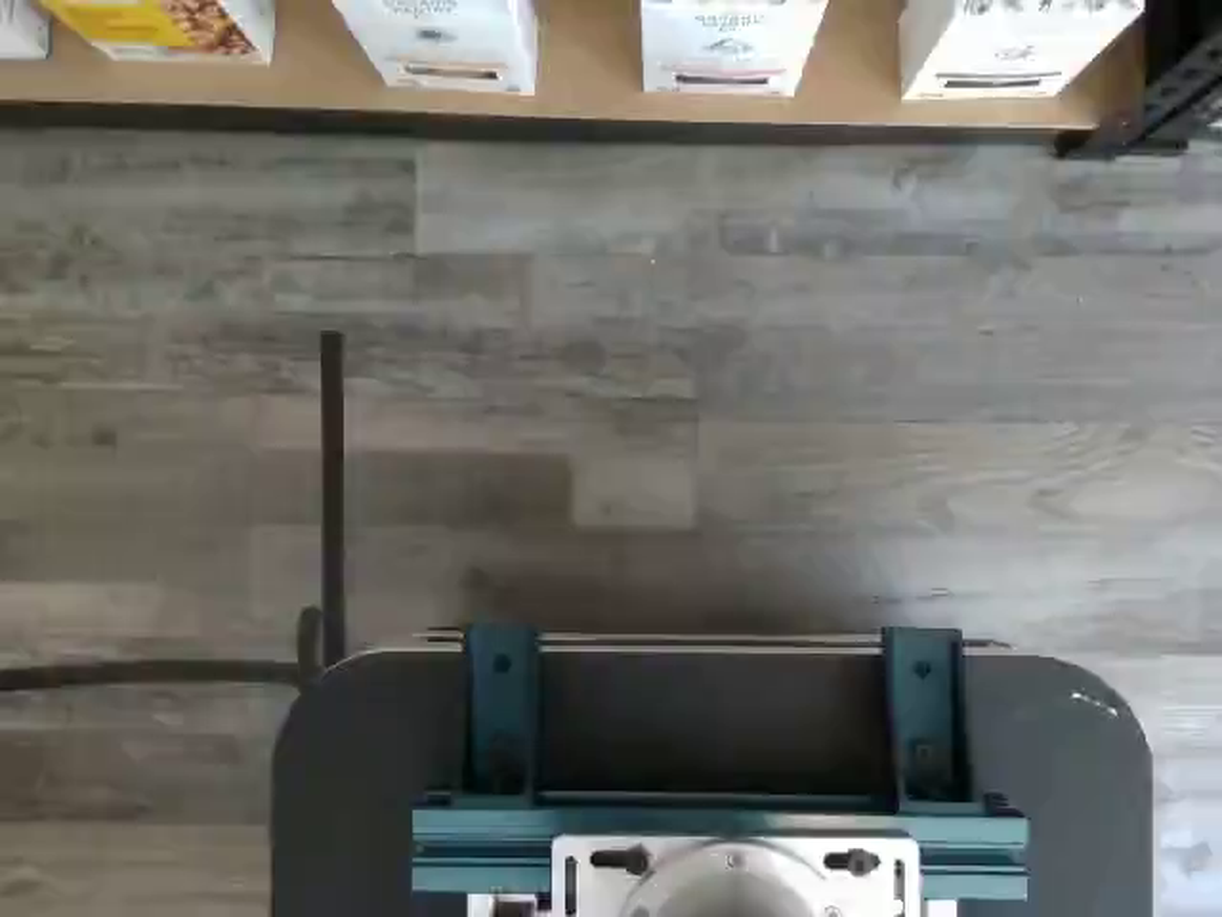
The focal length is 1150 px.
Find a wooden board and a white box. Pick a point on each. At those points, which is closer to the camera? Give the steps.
Wooden board: pixel (319, 71), depth ~ 92.8 cm
White box: pixel (965, 48), depth ~ 80.6 cm
Compare the depths: 80.6 < 92.8
Answer: white box
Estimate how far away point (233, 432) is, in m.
1.001
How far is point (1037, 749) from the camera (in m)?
0.642
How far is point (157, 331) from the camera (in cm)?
100.3
